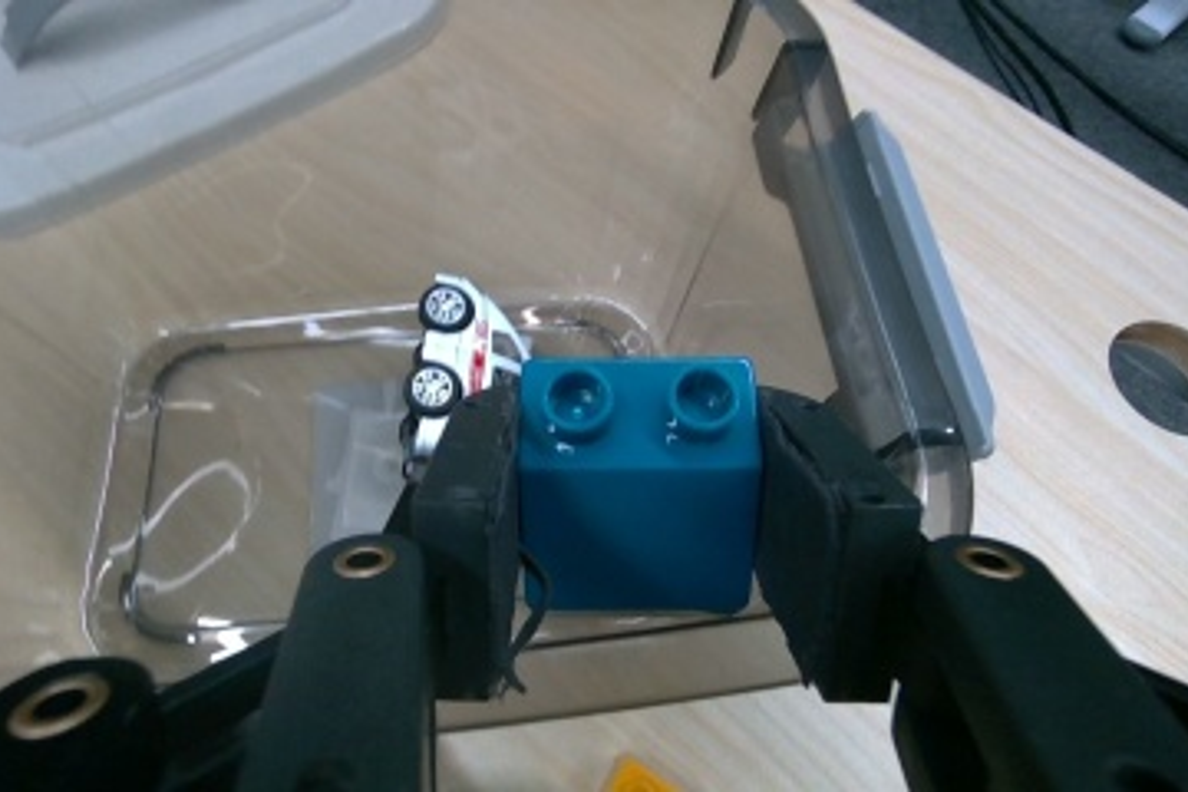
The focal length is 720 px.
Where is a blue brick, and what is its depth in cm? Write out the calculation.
Location: (638, 427)
Edge pixels: (640, 361), (640, 608)
Apparent size = 608 − 361 = 247 px
Real size ≈ 3.3 cm
Distance = focal length × real size ÷ apparent size = 720 × 3.3 ÷ 247 = 9.6 cm
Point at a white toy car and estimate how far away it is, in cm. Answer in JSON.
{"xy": [470, 354], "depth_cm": 21.8}
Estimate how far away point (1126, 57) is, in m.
1.278
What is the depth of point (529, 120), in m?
0.317
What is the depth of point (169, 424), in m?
0.252
